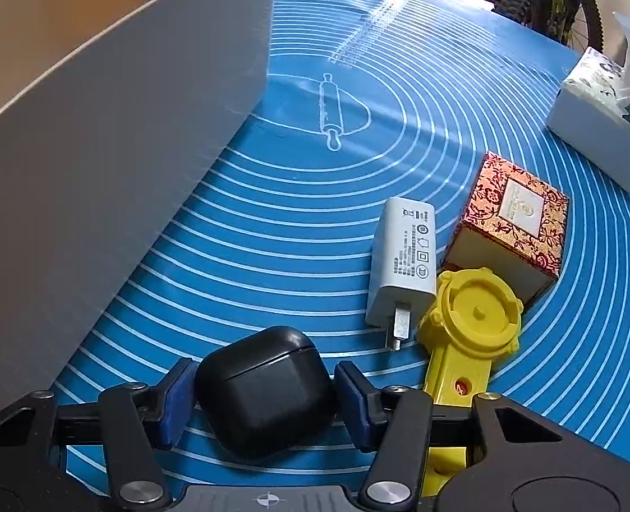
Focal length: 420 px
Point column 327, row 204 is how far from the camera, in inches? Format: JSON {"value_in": 8.5}
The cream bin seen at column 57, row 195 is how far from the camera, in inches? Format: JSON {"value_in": 4.1}
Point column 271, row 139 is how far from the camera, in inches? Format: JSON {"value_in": 9.5}
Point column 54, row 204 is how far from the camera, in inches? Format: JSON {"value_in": 4.2}
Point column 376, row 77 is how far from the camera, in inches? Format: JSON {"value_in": 11.6}
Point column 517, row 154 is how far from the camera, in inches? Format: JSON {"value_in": 10.4}
